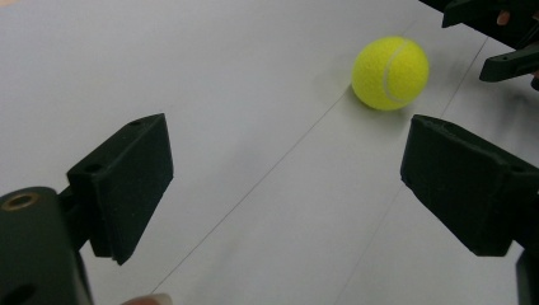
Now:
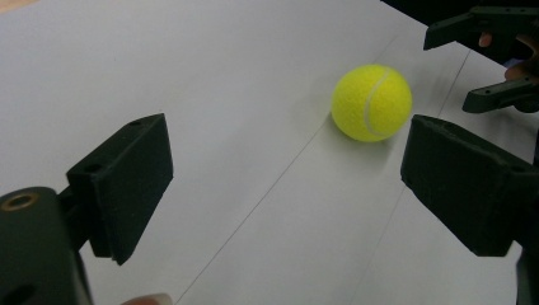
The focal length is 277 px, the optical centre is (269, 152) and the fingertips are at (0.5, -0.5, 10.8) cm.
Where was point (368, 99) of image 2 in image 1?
[387, 65]
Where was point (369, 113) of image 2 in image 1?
[388, 79]
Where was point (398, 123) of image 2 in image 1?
[415, 90]
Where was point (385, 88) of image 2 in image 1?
[404, 54]
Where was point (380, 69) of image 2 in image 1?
[399, 38]
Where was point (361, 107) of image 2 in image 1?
[380, 73]
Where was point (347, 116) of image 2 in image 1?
[367, 82]
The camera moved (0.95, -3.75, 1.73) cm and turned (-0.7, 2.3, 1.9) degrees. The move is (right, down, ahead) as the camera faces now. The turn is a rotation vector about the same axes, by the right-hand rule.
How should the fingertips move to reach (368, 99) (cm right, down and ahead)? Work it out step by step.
Match in image 1: (387, 65)
Lens distortion: small
Without the rotation = (387, 65) rotated by (0.7, -2.3, -1.9) degrees = (372, 59)
Shift in y = 59 - 99 = -40 px
Pixels from centre = 59 - 152 = -93 px
Depth = (focal length × move down - pixels from centre × move ahead) / shift = (277 × (-3.75) - (-93) × 1.73) / (-40) = (-1038.75 - (-160.89)) / (-40) = -877.86 / (-40) = 21.9 cm
Right of the camera = (x - centre x) × depth / focal length = (368 - 269) × 21.9 / 277 = 7.8 cm
Down from the camera = (y - centre y) × depth / focal length = (99 - 152) × 21.9 / 277 = -4.2 cm
From the fingertips = (right, down, depth) - fingertips = (7.8, -4.2, 21.9) - (0.5, -0.5, 10.8) = (7.3, -3.7, 11.1) cm
Between the fingers? no
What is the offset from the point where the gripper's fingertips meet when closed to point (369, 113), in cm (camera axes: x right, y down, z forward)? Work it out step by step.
Match in image 1: (388, 79)
Lens distortion: small
Without the rotation = (388, 79) rotated by (0.7, -2.3, -1.9) degrees = (373, 73)
Shift in y = 73 - 113 = -40 px
Pixels from centre = 73 - 152 = -79 px
Depth = (focal length × move down - pixels from centre × move ahead) / shift = (277 × (-3.75) - (-79) × 1.73) / (-40) = (-1038.75 - (-136.67)) / (-40) = -902.08 / (-40) = 22.6 cm
Right of the camera = (x - centre x) × depth / focal length = (369 - 269) × 22.6 / 277 = 8.2 cm
Down from the camera = (y - centre y) × depth / focal length = (113 - 152) × 22.6 / 277 = -3.2 cm
From the fingertips = (right, down, depth) - fingertips = (8.2, -3.2, 22.6) - (0.5, -0.5, 10.8) = (7.7, -2.7, 11.8) cm
Between the fingers? no
